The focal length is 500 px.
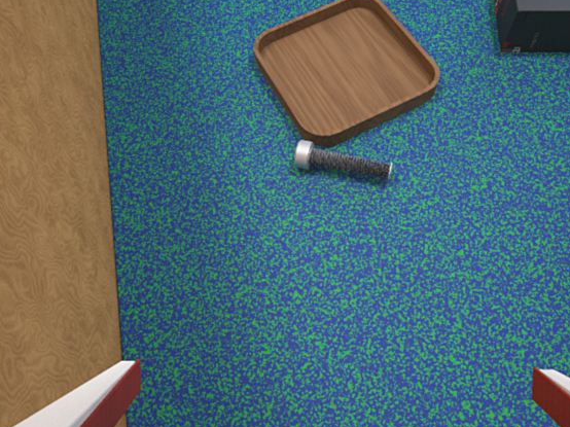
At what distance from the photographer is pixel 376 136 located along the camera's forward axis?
46.3 centimetres

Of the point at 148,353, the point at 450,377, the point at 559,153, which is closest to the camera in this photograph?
the point at 450,377

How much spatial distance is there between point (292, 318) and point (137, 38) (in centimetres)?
35.9

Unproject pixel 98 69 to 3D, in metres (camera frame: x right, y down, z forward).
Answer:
(-0.199, -0.154, 0.528)

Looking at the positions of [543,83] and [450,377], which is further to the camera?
[543,83]

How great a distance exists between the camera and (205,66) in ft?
1.707

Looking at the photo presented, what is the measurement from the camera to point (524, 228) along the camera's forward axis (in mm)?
411

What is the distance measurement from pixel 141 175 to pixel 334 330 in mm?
229

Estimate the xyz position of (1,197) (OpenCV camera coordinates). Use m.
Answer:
(-0.157, -0.009, 0.277)

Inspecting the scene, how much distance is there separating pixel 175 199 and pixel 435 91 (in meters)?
0.270

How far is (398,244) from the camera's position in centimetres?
41.4

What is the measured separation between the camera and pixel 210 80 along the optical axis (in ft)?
1.676

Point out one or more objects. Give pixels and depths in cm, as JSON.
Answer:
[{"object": "bolt", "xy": [337, 161], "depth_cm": 43.5}, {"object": "tray", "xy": [345, 69], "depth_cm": 49.8}, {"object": "box", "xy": [558, 4], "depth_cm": 44.7}]

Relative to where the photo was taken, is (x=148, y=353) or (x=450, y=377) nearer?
(x=450, y=377)

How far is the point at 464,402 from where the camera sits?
35.7cm

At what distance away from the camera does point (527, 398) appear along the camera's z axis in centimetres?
35.5

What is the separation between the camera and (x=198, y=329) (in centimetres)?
39.7

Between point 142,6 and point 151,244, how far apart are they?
11.89 inches
